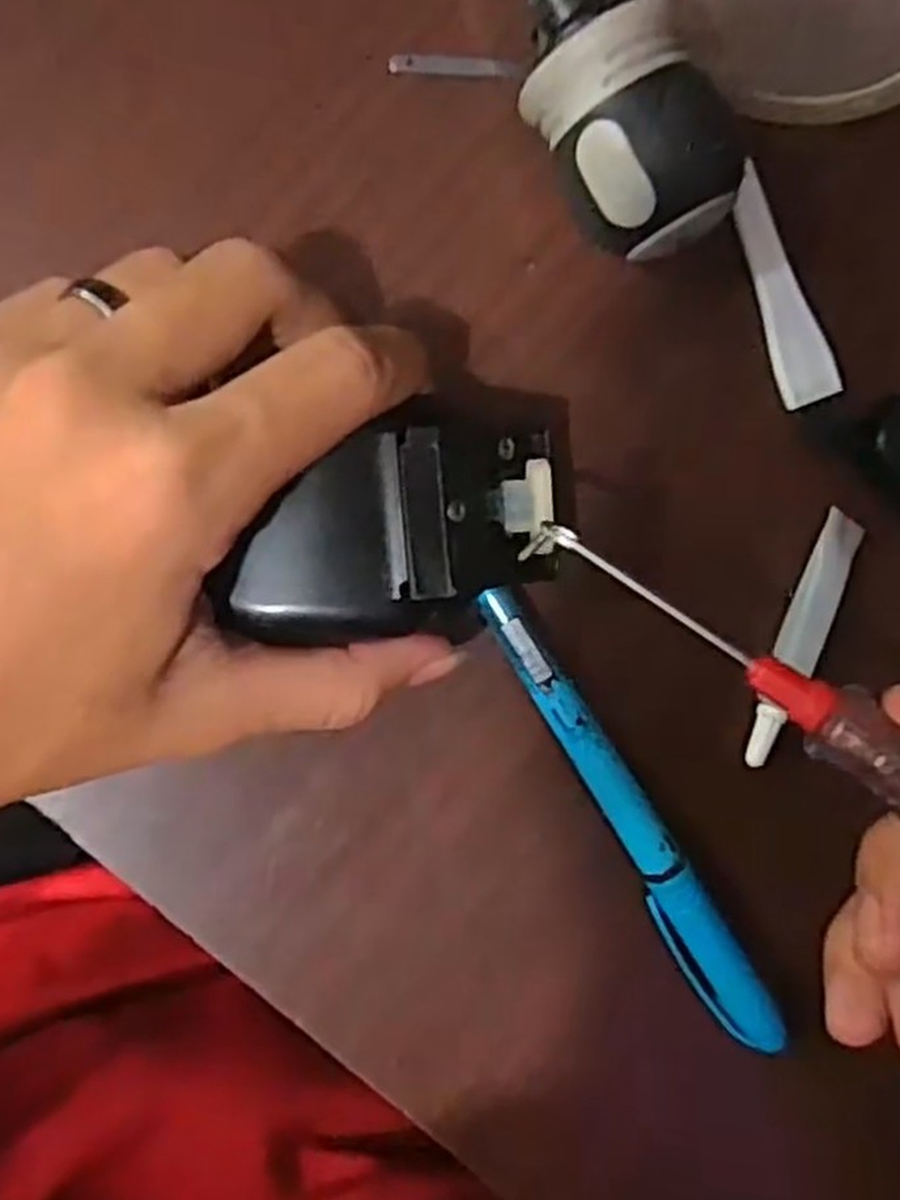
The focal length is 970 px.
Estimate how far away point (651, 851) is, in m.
0.237
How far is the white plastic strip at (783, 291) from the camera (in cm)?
25.1
